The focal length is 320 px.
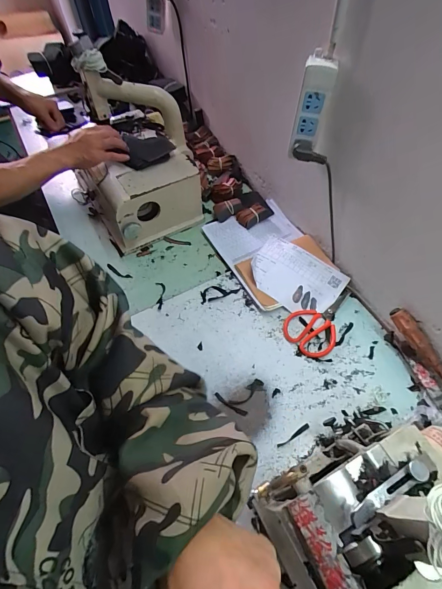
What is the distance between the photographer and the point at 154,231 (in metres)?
0.785

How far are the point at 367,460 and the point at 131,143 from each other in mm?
784

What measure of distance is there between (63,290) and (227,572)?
0.246 m

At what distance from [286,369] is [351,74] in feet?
1.687

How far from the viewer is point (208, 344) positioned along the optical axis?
65.6 cm

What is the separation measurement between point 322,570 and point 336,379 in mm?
315

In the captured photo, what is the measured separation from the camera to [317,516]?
0.388m

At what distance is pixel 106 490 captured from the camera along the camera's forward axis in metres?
0.277

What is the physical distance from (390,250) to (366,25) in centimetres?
38.0

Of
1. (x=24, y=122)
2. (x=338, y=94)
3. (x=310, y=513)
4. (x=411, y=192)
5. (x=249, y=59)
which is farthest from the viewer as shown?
(x=24, y=122)

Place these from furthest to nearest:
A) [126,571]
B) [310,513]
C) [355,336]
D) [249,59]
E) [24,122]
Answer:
[24,122] > [249,59] > [355,336] > [310,513] > [126,571]

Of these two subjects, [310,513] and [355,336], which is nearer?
[310,513]

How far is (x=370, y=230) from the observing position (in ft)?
2.146

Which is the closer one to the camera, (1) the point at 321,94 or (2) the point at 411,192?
(1) the point at 321,94

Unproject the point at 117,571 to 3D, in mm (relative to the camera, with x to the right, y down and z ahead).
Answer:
(-89, 239, 274)

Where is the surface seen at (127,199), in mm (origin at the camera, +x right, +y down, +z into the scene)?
(-202, -204, 686)

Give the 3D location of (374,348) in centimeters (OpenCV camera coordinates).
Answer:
(31.3, 11.0, 65.0)

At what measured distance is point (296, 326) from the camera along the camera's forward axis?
67.7cm

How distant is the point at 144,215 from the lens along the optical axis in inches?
29.94

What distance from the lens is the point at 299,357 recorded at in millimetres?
643

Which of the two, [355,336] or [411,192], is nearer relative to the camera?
[411,192]

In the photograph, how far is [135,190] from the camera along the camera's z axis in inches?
27.45

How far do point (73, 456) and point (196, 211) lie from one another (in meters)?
0.662
